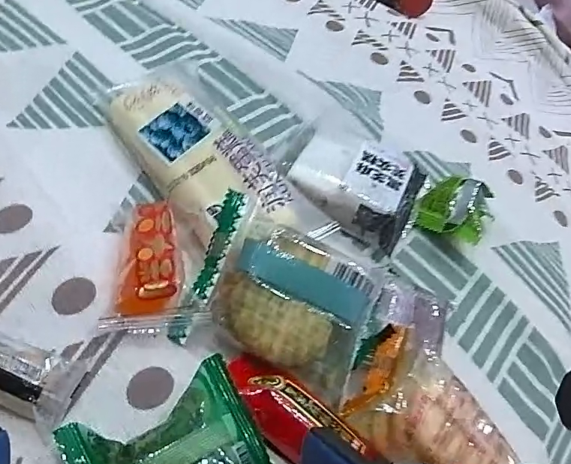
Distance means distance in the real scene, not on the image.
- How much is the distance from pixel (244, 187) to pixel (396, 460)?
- The real-world distance between pixel (244, 187) and pixel (396, 460) is approximately 4.9 inches.
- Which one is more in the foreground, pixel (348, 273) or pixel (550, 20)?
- Of the two, pixel (348, 273) and pixel (550, 20), the one nearest the camera is pixel (348, 273).
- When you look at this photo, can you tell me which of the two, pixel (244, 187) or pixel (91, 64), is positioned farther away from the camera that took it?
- Of pixel (244, 187) and pixel (91, 64), the one sitting further away is pixel (91, 64).
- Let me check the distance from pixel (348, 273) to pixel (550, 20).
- The distance from pixel (348, 273) to pixel (550, 20) is 28.2 inches.
